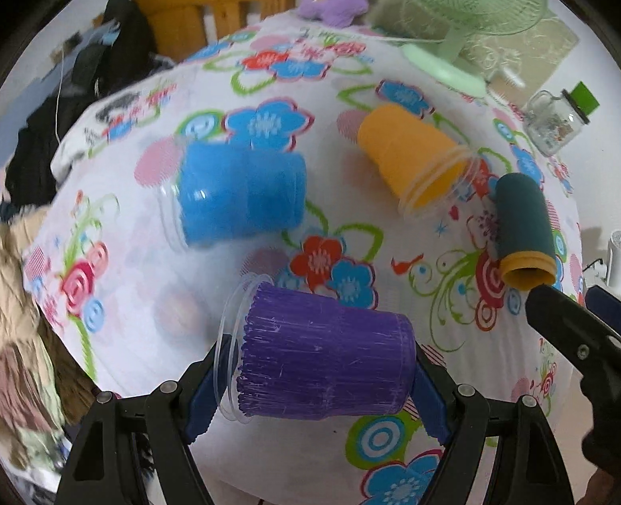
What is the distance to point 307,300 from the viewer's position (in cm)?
9.8

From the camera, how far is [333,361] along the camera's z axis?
0.269ft

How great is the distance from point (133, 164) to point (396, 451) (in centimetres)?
34.8

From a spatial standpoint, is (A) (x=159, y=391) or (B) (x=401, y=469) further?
(B) (x=401, y=469)

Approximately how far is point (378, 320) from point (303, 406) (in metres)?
0.047

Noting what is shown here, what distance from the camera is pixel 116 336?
5.57 inches

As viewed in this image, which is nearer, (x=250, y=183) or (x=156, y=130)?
(x=250, y=183)

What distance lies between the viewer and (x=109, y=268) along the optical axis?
15.7 cm

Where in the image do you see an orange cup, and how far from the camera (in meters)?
(416, 157), 0.138 meters

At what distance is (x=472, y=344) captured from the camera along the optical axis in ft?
0.529

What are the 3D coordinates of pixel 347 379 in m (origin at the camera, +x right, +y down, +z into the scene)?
(0.013, 0.047, 0.081)

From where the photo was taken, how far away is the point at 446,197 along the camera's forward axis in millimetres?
202

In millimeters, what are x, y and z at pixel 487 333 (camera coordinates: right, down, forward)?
(156, 67, 165)

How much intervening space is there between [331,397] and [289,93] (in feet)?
0.904

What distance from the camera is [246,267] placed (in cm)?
16.7

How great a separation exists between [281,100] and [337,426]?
11.76 inches

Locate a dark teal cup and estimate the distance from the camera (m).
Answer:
[520,225], 0.156 m

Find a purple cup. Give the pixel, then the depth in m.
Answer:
(324, 353), 0.083 m

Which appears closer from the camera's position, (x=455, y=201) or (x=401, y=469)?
(x=401, y=469)

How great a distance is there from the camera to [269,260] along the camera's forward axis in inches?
6.70

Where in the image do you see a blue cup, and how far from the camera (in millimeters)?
(241,193), 125 millimeters
